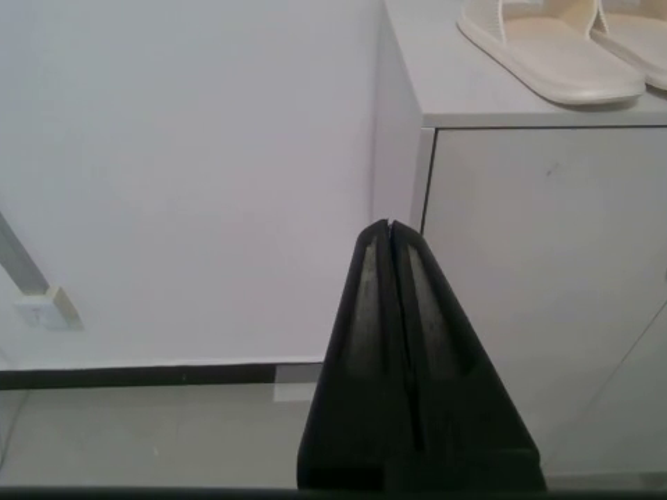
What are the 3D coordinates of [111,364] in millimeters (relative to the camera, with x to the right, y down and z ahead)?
(-389, 201, 797)

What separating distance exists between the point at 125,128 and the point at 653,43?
501 mm

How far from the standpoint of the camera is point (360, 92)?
0.492 metres

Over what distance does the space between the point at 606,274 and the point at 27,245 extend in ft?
2.251

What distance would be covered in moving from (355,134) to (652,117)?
318 millimetres

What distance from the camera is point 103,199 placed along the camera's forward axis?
0.576 meters

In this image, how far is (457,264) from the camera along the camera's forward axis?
1.059 feet

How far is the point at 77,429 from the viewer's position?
2.576ft

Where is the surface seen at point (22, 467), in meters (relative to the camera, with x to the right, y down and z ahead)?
(-0.510, 0.358, 0.748)

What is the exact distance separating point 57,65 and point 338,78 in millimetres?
290

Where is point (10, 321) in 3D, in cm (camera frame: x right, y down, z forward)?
(-50.6, 11.3, 71.7)

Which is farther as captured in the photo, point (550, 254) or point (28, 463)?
point (28, 463)

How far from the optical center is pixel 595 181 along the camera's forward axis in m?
0.282

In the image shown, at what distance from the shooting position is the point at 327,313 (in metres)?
0.720

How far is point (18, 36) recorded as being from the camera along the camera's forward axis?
0.456 m

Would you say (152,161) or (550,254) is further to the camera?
(152,161)

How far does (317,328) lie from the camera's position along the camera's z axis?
75.2 centimetres

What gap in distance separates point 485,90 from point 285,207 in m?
0.363

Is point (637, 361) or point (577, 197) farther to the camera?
point (637, 361)

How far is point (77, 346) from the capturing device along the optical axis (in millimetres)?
764

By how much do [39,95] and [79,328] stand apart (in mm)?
392

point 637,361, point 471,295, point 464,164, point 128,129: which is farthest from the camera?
point 128,129

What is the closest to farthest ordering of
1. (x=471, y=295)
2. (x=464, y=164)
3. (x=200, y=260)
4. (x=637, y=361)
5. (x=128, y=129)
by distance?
(x=464, y=164) < (x=471, y=295) < (x=637, y=361) < (x=128, y=129) < (x=200, y=260)
